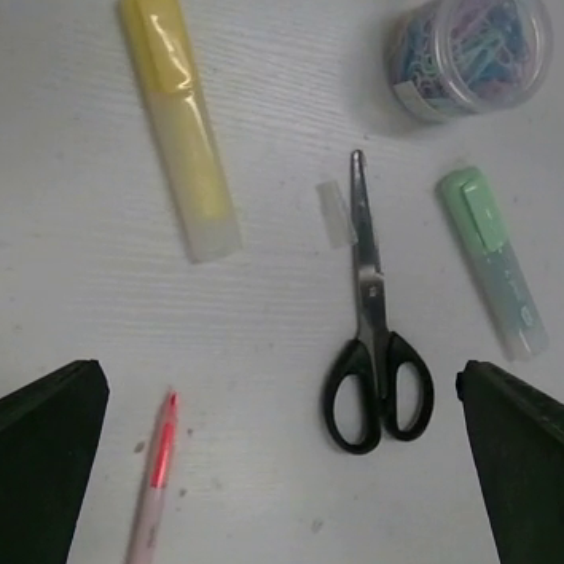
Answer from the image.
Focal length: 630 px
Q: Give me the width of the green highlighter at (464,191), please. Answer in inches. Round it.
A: 1 inch.
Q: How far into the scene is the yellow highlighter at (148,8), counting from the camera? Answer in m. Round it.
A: 0.25 meters.
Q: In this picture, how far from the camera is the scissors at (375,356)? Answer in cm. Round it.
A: 33 centimeters.
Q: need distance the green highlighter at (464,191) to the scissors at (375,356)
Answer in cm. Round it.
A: 10 centimeters.
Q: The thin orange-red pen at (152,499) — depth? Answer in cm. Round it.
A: 30 centimeters.
